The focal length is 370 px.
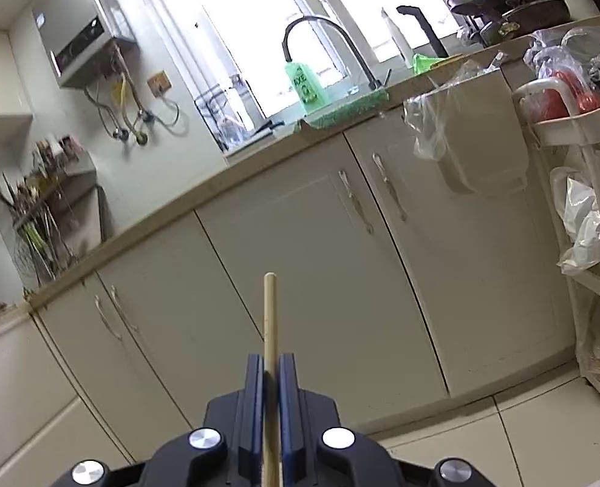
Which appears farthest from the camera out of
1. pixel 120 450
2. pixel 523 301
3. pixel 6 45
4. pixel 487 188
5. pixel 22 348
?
pixel 6 45

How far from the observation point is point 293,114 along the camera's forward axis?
1.324m

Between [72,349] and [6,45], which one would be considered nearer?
[72,349]

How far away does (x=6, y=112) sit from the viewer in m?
1.294

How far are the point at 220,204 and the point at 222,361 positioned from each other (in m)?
0.408

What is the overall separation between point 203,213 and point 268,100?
765 mm

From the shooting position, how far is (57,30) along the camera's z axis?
115.5 centimetres

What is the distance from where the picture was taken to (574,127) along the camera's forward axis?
1.390ft

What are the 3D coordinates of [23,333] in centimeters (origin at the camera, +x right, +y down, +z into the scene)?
(-90.2, 28.0, 95.5)

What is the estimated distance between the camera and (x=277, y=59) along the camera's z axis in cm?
136.1

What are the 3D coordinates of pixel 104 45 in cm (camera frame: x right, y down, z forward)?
(-73.1, -78.9, 115.8)

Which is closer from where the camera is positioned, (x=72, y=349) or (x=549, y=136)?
(x=549, y=136)

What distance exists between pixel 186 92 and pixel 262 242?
2.781 feet

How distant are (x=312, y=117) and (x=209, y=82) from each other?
858 mm

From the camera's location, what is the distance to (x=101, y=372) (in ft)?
3.364

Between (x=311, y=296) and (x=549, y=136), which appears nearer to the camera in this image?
(x=549, y=136)

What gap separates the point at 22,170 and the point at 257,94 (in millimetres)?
1265

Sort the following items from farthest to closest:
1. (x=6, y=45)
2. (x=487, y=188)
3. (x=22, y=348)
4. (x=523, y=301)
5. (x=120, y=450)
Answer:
(x=6, y=45) → (x=120, y=450) → (x=22, y=348) → (x=523, y=301) → (x=487, y=188)

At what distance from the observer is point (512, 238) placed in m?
0.686

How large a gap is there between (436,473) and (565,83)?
585 millimetres

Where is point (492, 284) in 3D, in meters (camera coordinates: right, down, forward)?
(0.415, 0.079, 0.727)

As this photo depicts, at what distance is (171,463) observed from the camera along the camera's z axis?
0.065m

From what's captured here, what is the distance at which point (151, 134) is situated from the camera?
137.8 cm
